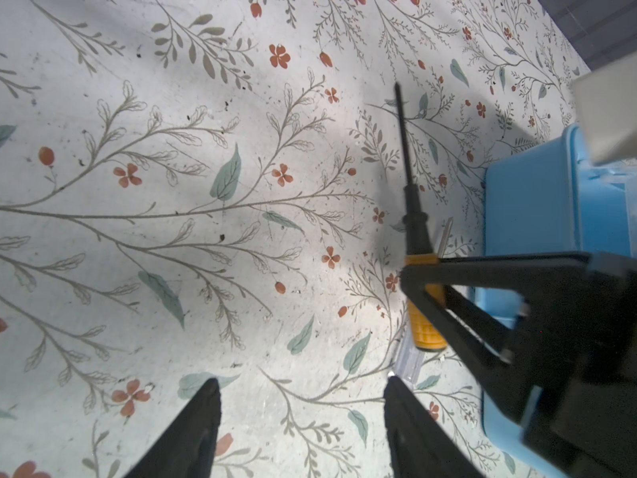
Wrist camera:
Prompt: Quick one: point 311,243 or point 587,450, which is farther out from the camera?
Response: Point 311,243.

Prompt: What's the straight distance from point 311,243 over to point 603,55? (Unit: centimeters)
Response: 66.5 cm.

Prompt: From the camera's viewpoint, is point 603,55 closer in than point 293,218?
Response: No.

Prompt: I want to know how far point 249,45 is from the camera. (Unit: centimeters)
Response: 17.5 cm.

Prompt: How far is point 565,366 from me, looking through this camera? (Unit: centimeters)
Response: 10.4 cm.

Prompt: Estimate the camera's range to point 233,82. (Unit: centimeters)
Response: 16.7 cm.

